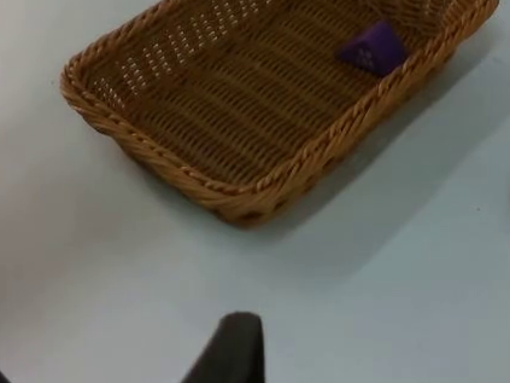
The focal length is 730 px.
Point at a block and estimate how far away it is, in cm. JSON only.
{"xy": [376, 51], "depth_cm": 55.6}
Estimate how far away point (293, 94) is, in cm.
56.4
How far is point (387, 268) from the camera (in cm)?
46.2
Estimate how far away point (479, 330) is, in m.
0.432
